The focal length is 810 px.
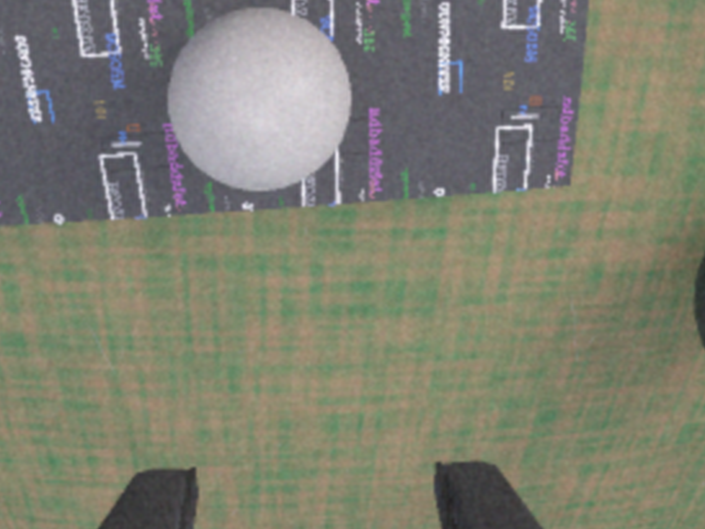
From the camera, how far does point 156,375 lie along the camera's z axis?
0.904 ft

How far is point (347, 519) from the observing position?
33.4 centimetres

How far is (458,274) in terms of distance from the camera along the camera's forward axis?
26.4cm

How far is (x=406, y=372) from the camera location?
0.287 metres

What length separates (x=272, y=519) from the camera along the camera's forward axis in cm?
32.9

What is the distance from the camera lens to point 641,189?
253 mm

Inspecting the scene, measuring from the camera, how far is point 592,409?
0.311m

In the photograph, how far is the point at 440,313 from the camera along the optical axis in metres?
0.272

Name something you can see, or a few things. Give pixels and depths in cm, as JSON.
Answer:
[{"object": "ball", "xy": [259, 99], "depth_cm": 15.3}]
